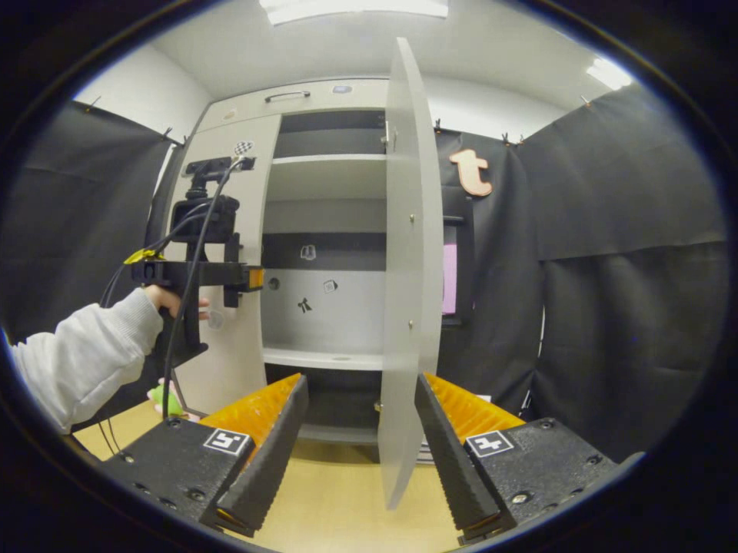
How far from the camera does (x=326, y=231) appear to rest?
715 millimetres

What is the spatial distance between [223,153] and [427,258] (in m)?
0.523

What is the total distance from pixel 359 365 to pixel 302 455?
429 mm

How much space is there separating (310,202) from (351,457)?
2.868 ft

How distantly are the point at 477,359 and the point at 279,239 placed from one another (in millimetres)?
967

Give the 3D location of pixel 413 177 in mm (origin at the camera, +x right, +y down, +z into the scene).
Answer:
(39, -98, 199)

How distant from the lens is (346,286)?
718mm

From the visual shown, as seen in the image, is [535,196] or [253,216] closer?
[253,216]

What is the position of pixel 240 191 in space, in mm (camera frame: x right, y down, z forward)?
(-249, -190, 410)

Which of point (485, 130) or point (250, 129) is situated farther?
point (485, 130)

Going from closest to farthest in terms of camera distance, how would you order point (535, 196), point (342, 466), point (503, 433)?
point (503, 433), point (342, 466), point (535, 196)

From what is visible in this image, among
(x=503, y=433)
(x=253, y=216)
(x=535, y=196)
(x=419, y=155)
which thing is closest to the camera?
(x=503, y=433)

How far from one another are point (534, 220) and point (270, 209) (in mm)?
1109

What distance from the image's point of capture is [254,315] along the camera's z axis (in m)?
0.418

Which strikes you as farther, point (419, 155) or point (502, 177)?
point (502, 177)

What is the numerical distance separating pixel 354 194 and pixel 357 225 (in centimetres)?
10.6

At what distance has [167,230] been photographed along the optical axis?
400 millimetres

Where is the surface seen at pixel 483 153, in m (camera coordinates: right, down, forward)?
(0.555, -0.669, 0.960)

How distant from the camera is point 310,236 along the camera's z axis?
71.7cm

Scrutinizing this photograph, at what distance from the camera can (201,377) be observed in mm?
423

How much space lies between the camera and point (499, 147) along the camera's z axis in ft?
3.139

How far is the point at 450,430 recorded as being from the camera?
0.084m

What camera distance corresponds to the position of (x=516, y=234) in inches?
37.28
